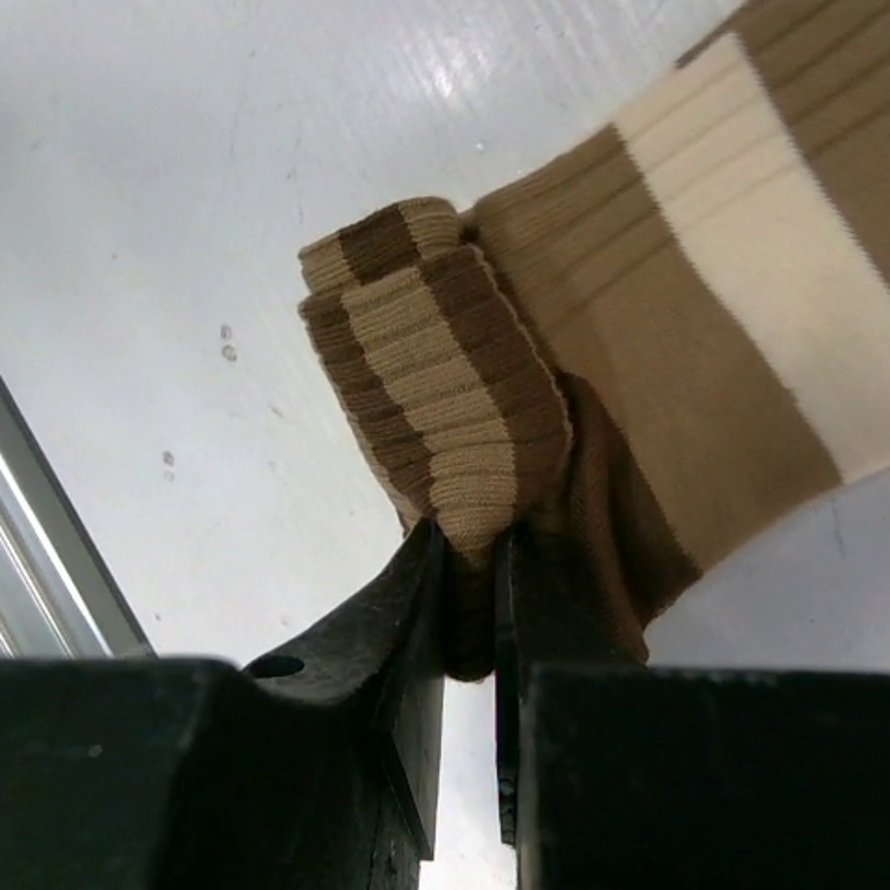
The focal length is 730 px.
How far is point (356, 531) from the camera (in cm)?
18.0
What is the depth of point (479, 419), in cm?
13.3
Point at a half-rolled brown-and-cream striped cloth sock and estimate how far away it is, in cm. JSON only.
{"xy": [803, 269], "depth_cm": 12.6}
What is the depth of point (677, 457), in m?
0.140
